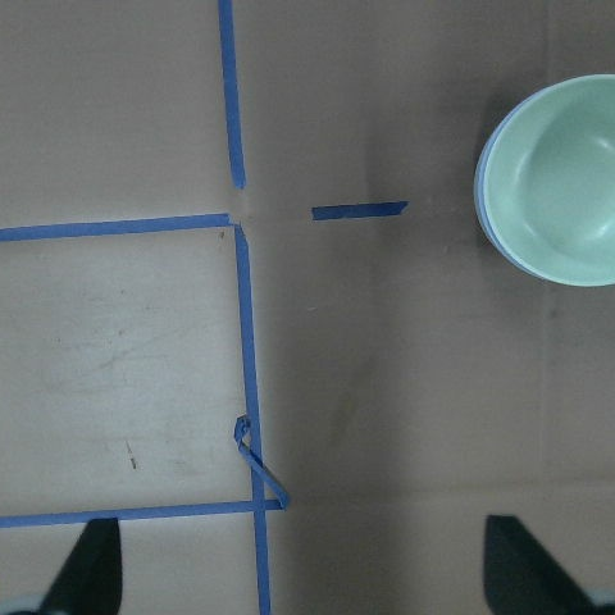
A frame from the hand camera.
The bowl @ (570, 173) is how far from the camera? 0.446 m
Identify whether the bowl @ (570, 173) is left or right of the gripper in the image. right
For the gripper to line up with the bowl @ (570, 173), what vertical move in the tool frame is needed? up 0.129 m
